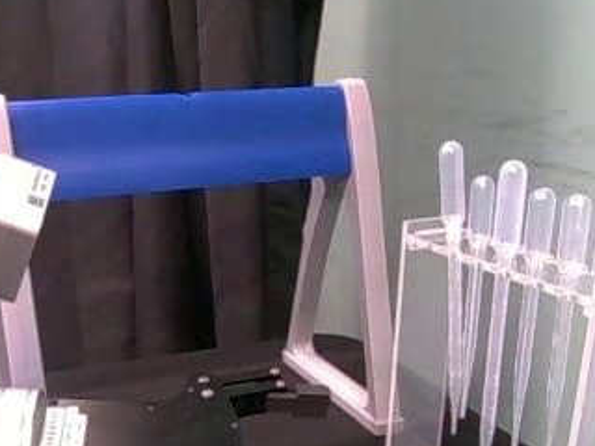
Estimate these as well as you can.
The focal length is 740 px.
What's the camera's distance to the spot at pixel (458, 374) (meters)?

0.530 meters.

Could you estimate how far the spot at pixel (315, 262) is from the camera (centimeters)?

The camera is 69.3 centimeters from the spot at pixel (315, 262).

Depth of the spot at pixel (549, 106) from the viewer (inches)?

Its depth is about 37.3 inches.

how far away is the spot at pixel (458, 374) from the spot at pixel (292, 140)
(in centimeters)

That's roughly 21.5 centimeters.

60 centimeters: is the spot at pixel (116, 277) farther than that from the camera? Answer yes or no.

yes

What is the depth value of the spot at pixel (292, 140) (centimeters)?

Close to 58.5 centimeters.

